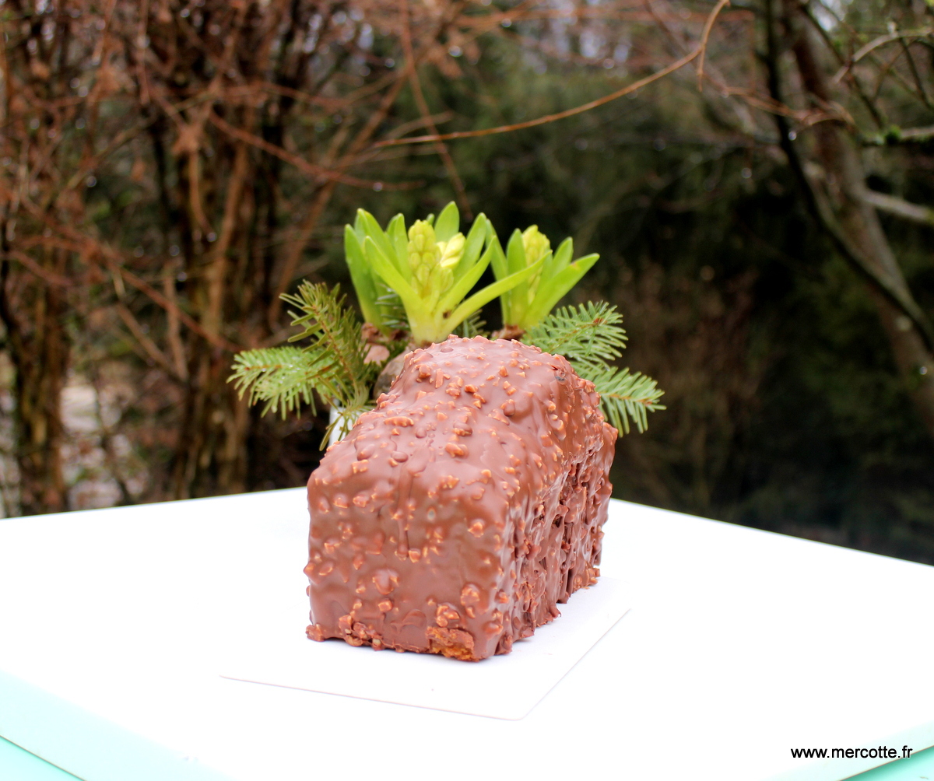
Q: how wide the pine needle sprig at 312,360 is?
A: Just about 6.9 cm.
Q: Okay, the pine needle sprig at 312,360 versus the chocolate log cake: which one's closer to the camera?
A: The chocolate log cake.
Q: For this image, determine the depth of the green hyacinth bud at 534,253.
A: I'd estimate 68.1 cm.
